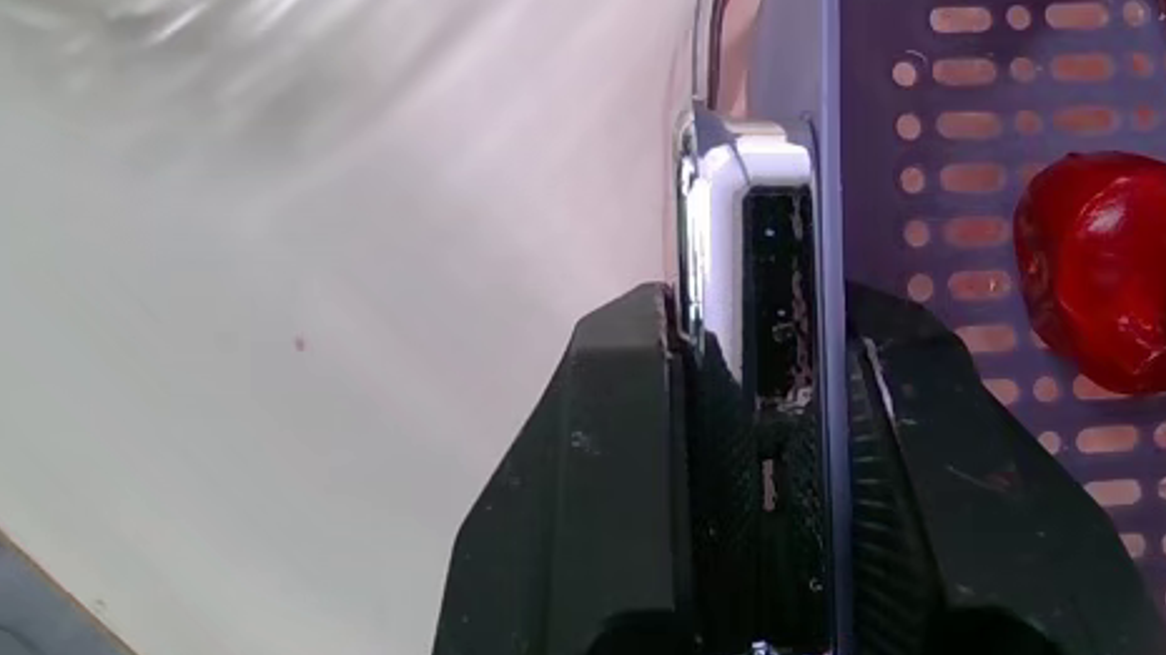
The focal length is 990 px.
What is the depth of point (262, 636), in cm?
18.8
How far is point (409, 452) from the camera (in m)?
0.191
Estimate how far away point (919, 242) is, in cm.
14.1
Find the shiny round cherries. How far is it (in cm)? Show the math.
Pixel: (1142, 269)
Opposite edges: (1145, 156), (1145, 395)
Apparent size = 395 - 156 = 239 px
True size ≈ 3.2 cm
Distance = focal length × true size / apparent size = 990 × 3.2 / 239 = 13.3 cm
